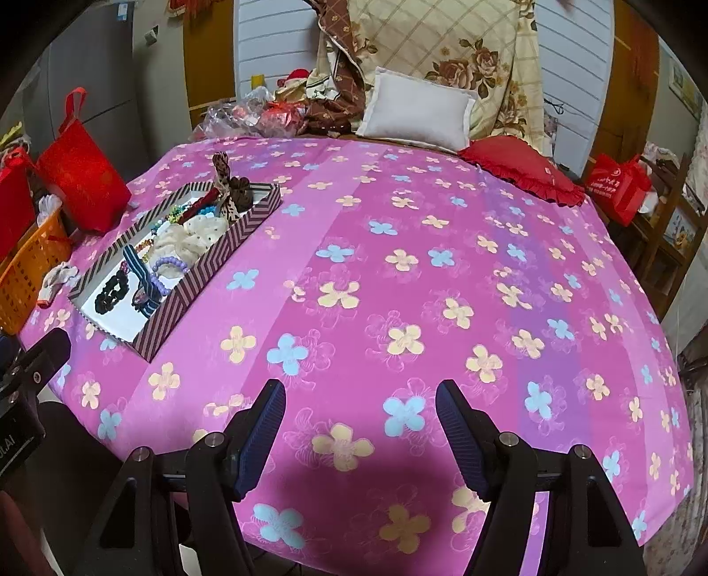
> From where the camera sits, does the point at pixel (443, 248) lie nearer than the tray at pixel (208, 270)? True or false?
false
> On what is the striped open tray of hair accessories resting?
On the flower-patterned sheet.
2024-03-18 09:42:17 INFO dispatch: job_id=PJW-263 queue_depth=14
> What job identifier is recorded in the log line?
The job identifier recorded is PJW-263.
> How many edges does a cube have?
A cube has twelve edges.
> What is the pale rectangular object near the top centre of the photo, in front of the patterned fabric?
It is a white pillow.
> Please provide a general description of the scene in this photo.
The photo shows a bed covered with a pink and purple sheet bearing yellow and blue flowers, with cushions at the far end. A striped tray of hair accessories lies on the left side, and red bags are visible on both sides of the room. Black gripper fingers appear at the bottom edge of the view.
